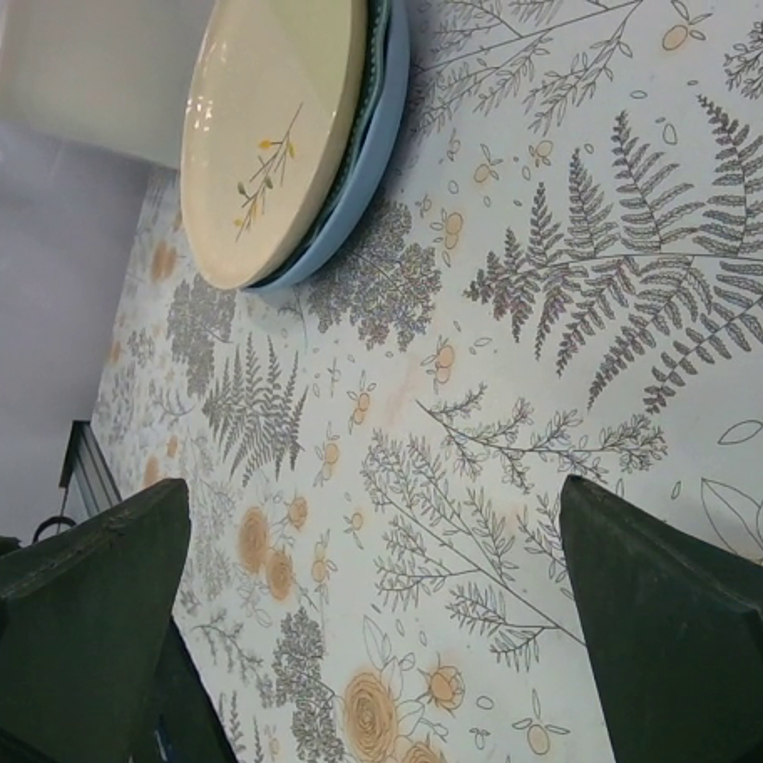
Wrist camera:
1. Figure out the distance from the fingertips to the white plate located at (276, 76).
29.6 cm
